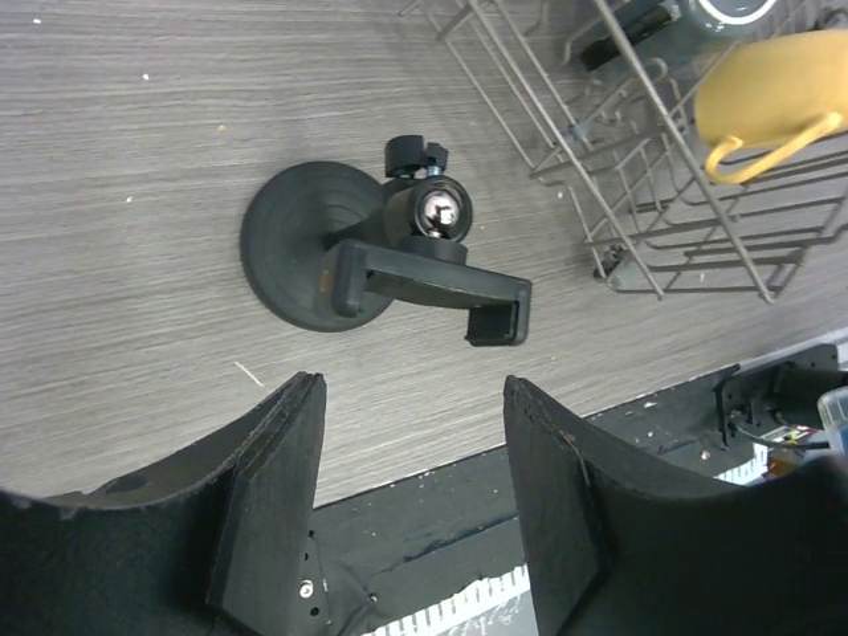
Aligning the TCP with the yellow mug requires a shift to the right.
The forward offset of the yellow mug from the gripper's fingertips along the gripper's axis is 27.8 cm.
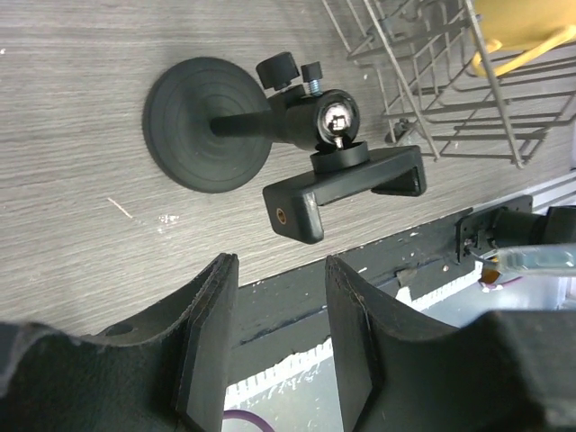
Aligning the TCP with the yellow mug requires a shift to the right.
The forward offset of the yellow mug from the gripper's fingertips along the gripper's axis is 27.4 cm.
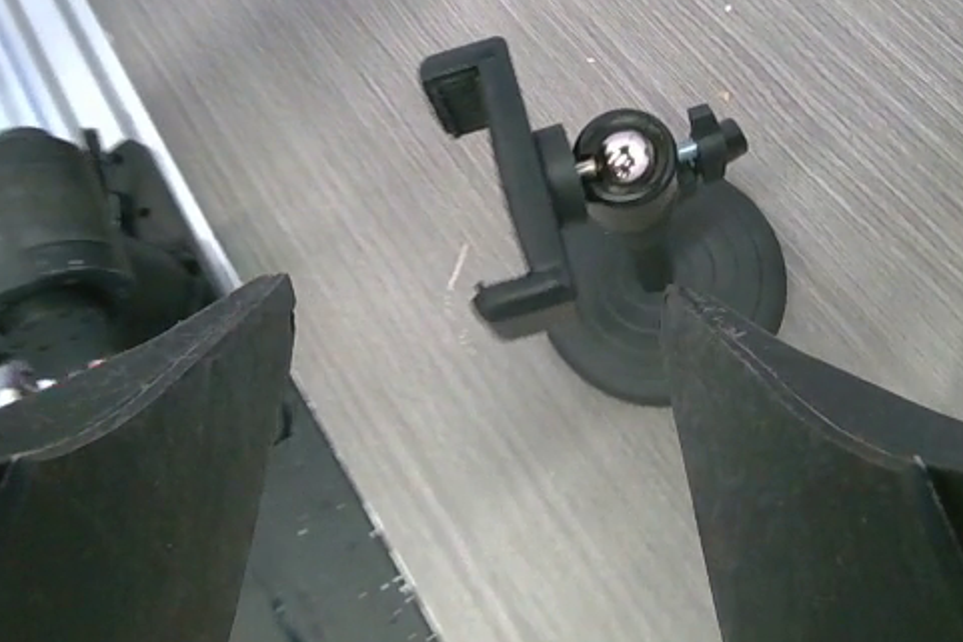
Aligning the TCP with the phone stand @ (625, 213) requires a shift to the right.
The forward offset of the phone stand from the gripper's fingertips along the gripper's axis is 4.6 cm.
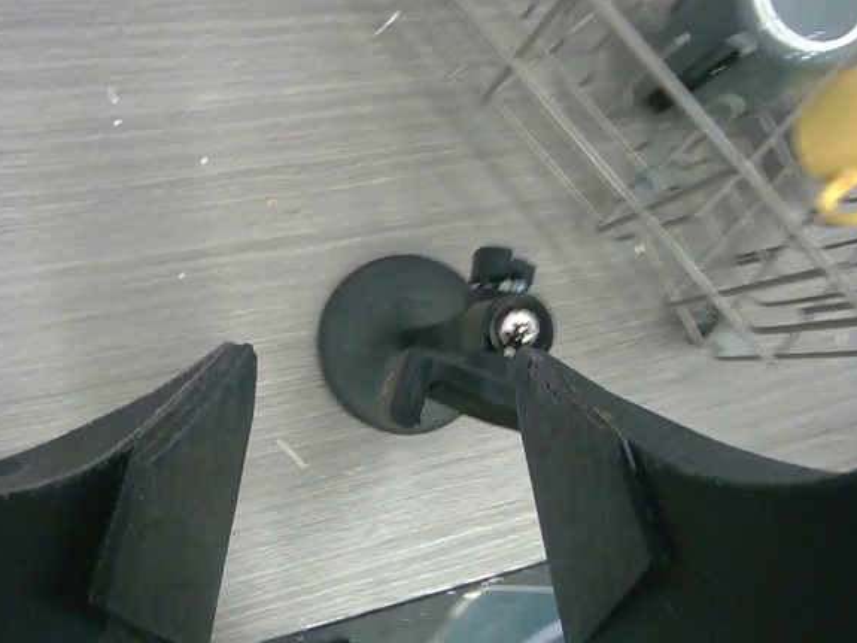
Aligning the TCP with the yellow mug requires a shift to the right.
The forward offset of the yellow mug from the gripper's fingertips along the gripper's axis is 23.9 cm.
